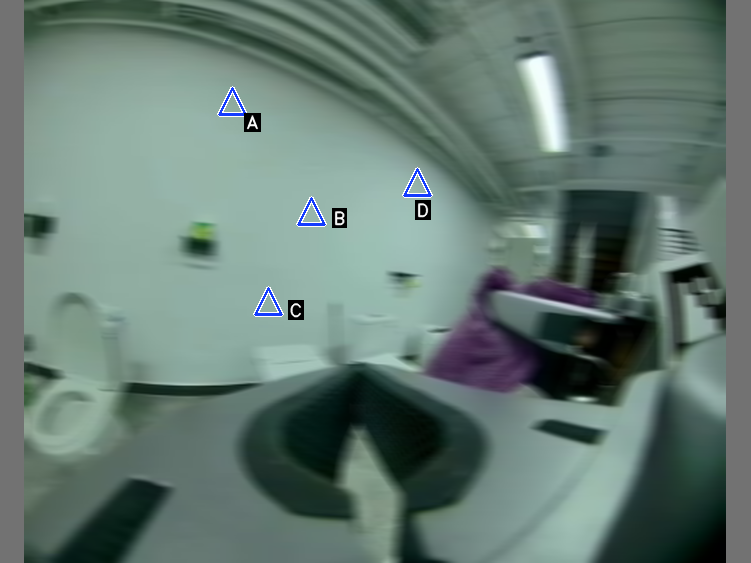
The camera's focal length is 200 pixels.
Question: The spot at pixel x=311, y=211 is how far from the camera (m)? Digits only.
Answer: 1.425

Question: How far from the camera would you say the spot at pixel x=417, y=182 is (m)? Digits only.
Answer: 2.147

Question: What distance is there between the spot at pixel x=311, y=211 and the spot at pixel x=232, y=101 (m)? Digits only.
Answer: 0.988

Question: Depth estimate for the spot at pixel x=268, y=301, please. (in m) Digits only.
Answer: 1.354

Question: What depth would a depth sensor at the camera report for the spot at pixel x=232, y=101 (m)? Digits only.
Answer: 0.833

